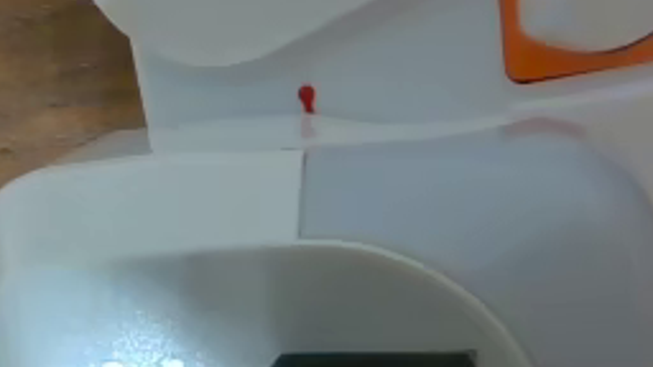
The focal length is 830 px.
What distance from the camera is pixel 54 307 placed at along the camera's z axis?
0.074m

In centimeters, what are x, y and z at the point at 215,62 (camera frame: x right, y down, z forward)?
(-1.3, -1.4, 9.8)

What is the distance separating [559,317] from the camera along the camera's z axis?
0.228ft

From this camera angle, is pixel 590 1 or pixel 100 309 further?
pixel 590 1

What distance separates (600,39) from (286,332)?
0.049 meters

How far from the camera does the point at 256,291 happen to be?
0.070 m

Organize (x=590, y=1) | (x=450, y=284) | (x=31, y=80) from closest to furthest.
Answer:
1. (x=450, y=284)
2. (x=590, y=1)
3. (x=31, y=80)

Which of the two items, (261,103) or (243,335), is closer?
(243,335)

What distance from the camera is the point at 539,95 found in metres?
0.096

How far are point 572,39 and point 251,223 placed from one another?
44mm

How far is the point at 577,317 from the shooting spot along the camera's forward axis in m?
0.070

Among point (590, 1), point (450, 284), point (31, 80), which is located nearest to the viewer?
point (450, 284)

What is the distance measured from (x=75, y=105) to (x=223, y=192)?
67 mm

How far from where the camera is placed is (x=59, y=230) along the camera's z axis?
0.074m

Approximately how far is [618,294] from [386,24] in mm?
39

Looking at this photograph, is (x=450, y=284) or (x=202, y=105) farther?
(x=202, y=105)

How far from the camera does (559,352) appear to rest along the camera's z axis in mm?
69

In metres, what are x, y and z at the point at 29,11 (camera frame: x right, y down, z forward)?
(-0.047, -0.028, 0.128)

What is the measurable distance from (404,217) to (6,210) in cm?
3.8

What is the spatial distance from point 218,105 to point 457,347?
0.046 m

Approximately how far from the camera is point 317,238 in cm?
6.9

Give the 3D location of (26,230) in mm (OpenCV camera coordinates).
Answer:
(-29, 4, 76)

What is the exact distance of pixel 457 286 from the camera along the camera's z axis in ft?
0.223
